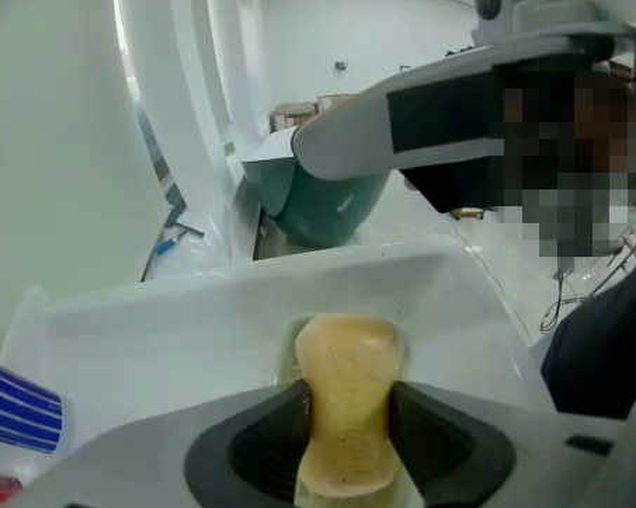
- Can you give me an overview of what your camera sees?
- My gripper's dark fingertips are on either side of a yellowish object with a narrowed middle, over a white basin or tray. A blue and white striped object is at the left edge, and a rounded green object stands on the pale floor beyond. A white and black robot arm reaches in from the upper right, next to a pixelated patch.
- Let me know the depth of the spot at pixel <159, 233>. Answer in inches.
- Around 31.8 inches.
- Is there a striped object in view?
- Yes, there is one at the left edge.
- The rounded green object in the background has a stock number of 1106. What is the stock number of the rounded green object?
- Its stock number is 1106.
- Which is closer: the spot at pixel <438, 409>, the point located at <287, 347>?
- The spot at pixel <438, 409> is closer to the camera.
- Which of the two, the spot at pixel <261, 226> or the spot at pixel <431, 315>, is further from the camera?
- The more distant is the spot at pixel <261, 226>.
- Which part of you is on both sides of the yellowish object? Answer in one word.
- Gripper
